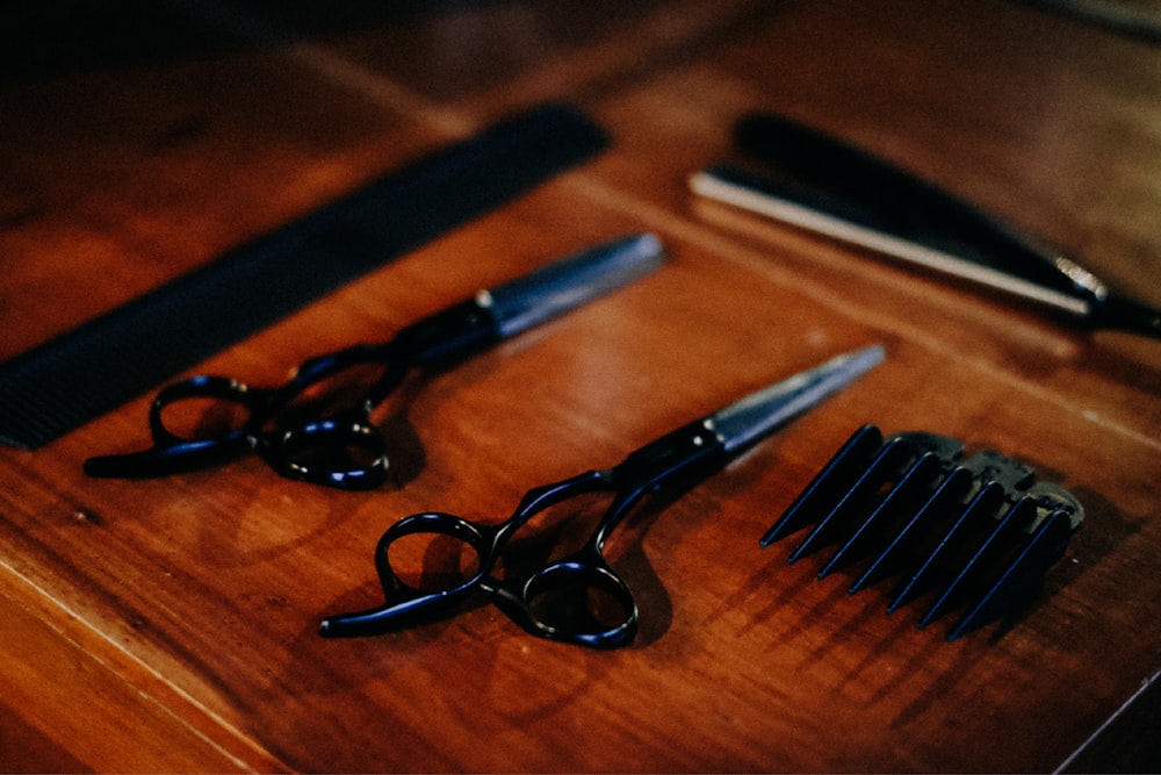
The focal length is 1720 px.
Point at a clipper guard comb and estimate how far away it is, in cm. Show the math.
Pixel: (932, 523)
Edge pixels: (795, 500), (1065, 546)
Size in the image = √((1065 − 795)² + (546 − 500)²) = 274 px
Physical size ≈ 5.9 cm
Distance from the camera = focal length × physical size / size in the image = 1720 × 5.9 / 274 = 37.0 cm
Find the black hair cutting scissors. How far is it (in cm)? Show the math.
Pixel: (345, 402)
Edge pixels: (89, 472), (661, 249)
Size in the image = √((661 − 89)² + (472 − 249)²) = 614 px
Physical size ≈ 14.5 cm
Distance from the camera = focal length × physical size / size in the image = 1720 × 14.5 / 614 = 40.6 cm
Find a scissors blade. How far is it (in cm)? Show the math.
Pixel: (571, 282)
Edge pixels: (492, 315), (660, 245)
Size in the image = √((660 − 492)² + (315 − 245)²) = 182 px
Physical size ≈ 4.7 cm
Distance from the camera = focal length × physical size / size in the image = 1720 × 4.7 / 182 = 44.4 cm
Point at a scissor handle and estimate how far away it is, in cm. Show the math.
Pixel: (470, 538)
Edge pixels: (322, 633), (598, 471)
Size in the image = √((598 − 322)² + (633 − 471)²) = 320 px
Physical size ≈ 6.6 cm
Distance from the camera = focal length × physical size / size in the image = 1720 × 6.6 / 320 = 35.5 cm
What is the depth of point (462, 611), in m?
0.359
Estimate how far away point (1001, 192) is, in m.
0.506
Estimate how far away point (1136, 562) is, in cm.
38.0
